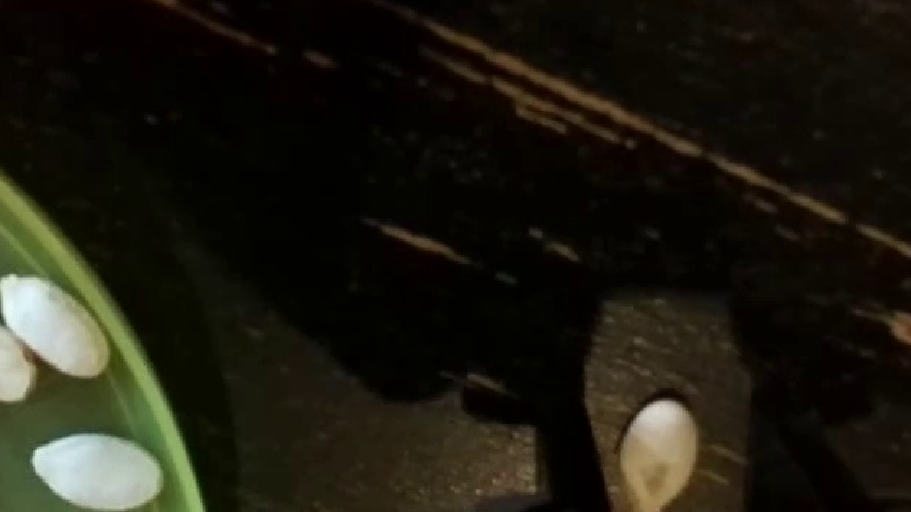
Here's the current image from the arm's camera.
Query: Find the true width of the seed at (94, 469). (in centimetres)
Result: 1.3 cm
